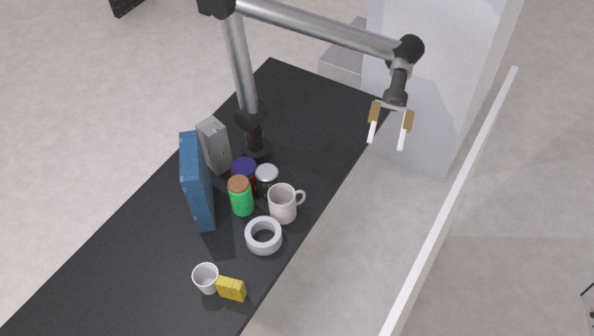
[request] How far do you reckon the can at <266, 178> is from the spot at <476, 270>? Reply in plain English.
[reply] The segment joining the can at <266, 178> and the spot at <476, 270> has a length of 1.24 metres.
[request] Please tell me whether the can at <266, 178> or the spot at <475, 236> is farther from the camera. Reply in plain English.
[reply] Out of the can at <266, 178> and the spot at <475, 236>, the one further from the camera is the spot at <475, 236>.
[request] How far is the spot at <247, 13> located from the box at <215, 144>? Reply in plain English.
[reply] Measured point to point, the spot at <247, 13> and the box at <215, 144> are 0.45 metres apart.
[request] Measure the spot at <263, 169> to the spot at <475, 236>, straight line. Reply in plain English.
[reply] A string stretched from the spot at <263, 169> to the spot at <475, 236> would measure 1.29 metres.
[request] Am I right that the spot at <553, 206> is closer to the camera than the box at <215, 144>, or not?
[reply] no
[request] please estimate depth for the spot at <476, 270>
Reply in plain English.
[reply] The z-distance from the camera to the spot at <476, 270> is 2.15 metres.
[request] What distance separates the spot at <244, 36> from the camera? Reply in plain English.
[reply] The photo places the spot at <244, 36> at a depth of 1.29 metres.
